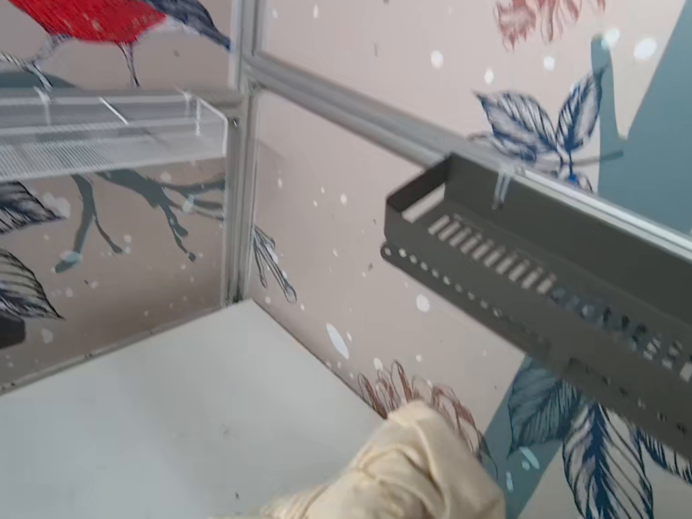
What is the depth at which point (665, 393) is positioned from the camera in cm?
31.1

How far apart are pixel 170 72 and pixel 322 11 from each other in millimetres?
237

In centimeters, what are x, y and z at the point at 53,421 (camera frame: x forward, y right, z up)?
(60.1, -40.3, -21.1)

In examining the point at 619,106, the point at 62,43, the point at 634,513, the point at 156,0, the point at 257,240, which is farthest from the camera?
the point at 257,240

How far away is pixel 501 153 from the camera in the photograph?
0.54 metres

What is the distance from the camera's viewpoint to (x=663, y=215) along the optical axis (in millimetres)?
441

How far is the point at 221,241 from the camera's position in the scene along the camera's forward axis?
892 millimetres

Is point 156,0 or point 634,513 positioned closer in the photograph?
point 634,513

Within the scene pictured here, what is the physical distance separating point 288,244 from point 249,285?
0.552 ft

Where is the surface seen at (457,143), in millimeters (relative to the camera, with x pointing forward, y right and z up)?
(517, 122, 117)

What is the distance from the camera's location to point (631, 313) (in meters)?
0.42

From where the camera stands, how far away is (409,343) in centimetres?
68.7

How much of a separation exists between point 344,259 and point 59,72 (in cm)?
45.1

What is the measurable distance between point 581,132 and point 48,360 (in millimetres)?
821

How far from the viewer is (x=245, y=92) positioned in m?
0.77

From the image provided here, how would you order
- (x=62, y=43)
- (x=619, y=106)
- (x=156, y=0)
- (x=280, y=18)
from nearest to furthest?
(x=619, y=106) < (x=62, y=43) < (x=156, y=0) < (x=280, y=18)

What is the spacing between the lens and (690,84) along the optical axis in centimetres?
41.2

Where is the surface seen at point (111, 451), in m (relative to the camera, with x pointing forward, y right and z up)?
(0.582, -0.313, -0.242)

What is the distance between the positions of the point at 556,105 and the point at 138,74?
54.3cm

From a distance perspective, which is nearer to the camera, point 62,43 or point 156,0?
point 62,43

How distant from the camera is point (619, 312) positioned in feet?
1.37

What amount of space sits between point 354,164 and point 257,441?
0.40 metres

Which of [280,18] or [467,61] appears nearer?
[467,61]
